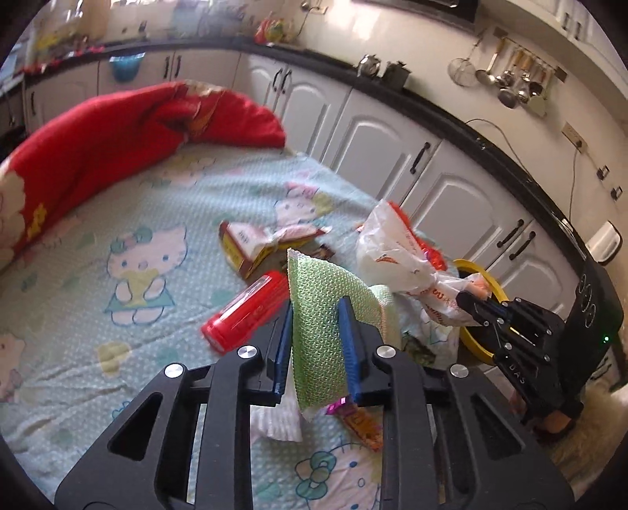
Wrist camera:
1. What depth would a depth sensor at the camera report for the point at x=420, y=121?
Somewhere near 25.2 in.
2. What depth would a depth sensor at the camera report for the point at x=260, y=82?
Somewhere near 40.6 in.
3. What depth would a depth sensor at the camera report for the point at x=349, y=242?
Somewhere near 13.0 in.
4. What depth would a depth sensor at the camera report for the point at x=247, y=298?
Somewhere near 7.7 in.
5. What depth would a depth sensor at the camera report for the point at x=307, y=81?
Somewhere near 34.0 in.
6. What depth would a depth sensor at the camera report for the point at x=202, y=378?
Somewhere near 2.6 in.
